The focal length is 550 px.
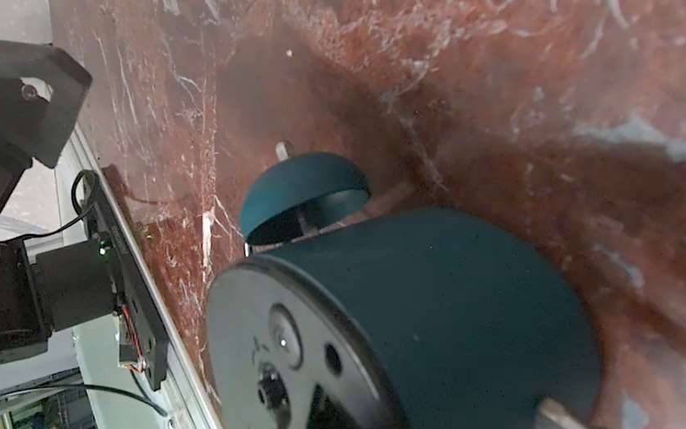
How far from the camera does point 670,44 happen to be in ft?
0.32

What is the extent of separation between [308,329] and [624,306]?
0.06 m

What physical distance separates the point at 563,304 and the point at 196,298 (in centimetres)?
25.2

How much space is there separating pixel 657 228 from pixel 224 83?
177mm

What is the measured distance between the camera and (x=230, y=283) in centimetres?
13.1

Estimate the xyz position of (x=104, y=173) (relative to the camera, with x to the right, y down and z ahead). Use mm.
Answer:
(-215, -34, 474)

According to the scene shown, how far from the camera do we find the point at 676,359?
0.11 meters

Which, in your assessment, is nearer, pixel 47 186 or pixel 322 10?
pixel 322 10

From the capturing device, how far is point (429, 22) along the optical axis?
13.5 cm

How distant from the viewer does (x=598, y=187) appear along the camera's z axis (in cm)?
11.3

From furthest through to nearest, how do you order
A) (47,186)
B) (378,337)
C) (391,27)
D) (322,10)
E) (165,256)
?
(47,186) → (165,256) → (322,10) → (391,27) → (378,337)

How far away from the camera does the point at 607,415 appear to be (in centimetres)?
12.5

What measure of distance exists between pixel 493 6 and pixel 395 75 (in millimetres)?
34

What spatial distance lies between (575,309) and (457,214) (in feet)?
0.10

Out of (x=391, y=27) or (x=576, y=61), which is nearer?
(x=576, y=61)

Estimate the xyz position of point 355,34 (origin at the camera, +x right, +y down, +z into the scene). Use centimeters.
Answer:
(0.3, -4.9, 15.8)

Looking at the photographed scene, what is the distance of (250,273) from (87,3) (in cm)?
36.5

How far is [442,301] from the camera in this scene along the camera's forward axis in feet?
0.36

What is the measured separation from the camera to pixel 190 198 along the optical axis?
30.3 centimetres

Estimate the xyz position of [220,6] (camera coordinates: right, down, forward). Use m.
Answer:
(-0.052, -0.081, 0.221)

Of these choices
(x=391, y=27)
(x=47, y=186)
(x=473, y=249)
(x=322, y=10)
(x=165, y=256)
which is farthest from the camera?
(x=47, y=186)

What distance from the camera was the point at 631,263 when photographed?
11.2cm

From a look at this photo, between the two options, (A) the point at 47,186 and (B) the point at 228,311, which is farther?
(A) the point at 47,186
